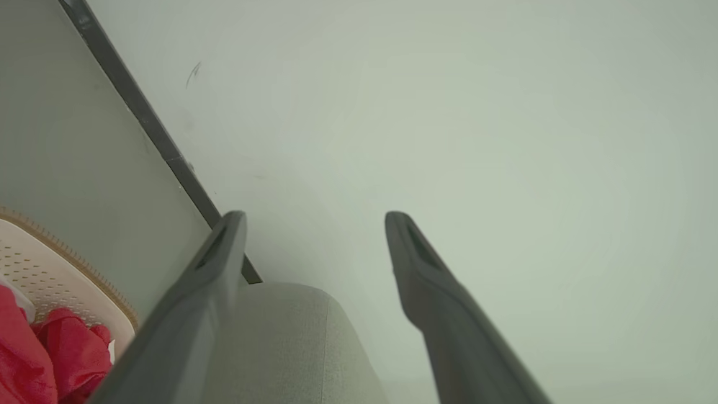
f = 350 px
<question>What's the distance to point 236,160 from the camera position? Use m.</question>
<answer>0.826 m from the camera.</answer>
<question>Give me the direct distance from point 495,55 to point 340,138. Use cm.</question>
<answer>Looks like 34.7 cm.</answer>
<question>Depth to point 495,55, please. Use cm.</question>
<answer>68.6 cm, roughly.</answer>
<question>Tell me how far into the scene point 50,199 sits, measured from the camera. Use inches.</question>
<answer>That's 20.4 in.</answer>
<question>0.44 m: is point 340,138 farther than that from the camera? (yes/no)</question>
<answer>Yes.</answer>
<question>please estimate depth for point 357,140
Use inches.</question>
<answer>About 31.4 in from the camera.</answer>
